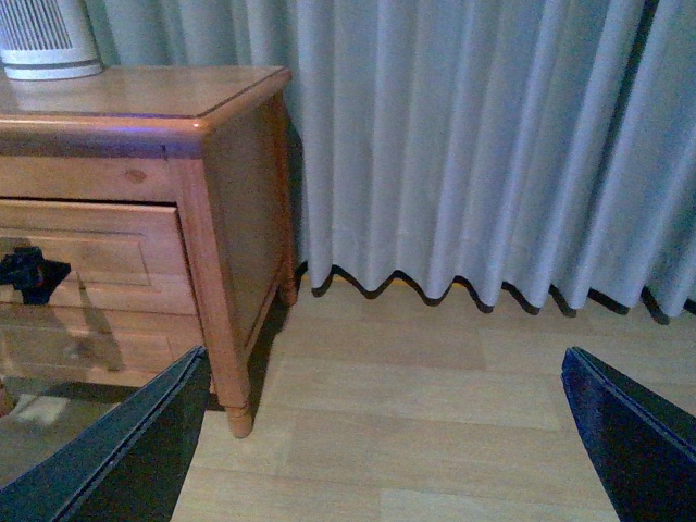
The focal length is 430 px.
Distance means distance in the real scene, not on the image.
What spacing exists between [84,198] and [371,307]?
0.659 metres

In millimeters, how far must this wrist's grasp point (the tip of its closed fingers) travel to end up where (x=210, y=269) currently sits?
447

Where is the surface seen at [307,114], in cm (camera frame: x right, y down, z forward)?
(-7.7, -28.2, 80.4)

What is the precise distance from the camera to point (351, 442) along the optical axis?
703 mm

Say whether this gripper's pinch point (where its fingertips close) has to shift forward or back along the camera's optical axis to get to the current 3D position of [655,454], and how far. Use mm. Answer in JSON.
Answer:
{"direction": "back", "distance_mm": 26}

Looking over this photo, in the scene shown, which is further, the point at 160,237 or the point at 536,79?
the point at 536,79

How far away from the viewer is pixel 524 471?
2.160 feet

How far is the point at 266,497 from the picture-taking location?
621mm

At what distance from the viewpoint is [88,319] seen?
1.871 feet

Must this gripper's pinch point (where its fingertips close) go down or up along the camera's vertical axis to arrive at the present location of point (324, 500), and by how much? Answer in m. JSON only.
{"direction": "down", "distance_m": 0.314}

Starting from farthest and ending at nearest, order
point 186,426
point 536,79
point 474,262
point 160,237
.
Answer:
point 474,262 → point 536,79 → point 160,237 → point 186,426

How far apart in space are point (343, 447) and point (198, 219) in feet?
1.427

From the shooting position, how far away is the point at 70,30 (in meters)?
0.626

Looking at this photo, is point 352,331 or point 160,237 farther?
point 352,331

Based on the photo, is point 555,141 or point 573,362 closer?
point 573,362

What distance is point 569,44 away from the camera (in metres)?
0.750

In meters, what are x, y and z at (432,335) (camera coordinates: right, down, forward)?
(0.180, 0.149, 0.929)

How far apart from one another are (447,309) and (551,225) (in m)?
0.290

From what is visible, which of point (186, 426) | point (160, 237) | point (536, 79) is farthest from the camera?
point (536, 79)

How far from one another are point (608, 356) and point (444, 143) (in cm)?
54.5

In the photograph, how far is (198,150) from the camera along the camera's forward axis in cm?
43.8

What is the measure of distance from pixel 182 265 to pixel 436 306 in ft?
2.148

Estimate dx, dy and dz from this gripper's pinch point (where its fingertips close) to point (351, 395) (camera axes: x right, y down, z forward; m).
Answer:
(-0.002, 0.213, 0.688)

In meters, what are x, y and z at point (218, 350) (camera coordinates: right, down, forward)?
(-0.173, 0.113, 0.576)

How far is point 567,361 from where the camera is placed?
10.1 cm

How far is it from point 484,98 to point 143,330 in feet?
2.278

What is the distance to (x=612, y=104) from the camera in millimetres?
745
